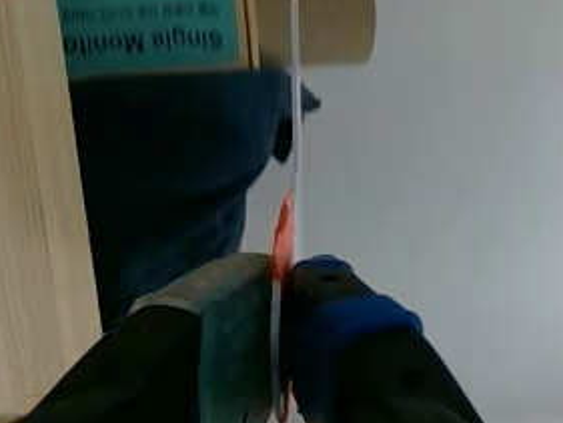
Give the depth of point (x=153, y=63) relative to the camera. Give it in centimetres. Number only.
57.4
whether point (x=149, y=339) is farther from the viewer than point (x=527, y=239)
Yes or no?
no
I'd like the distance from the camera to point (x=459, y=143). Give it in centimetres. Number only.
138.9
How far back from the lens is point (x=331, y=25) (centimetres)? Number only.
61.6
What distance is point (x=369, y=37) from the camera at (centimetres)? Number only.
62.4
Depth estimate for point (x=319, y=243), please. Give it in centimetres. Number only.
168.1
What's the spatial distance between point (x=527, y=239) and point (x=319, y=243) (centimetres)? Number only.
44.3
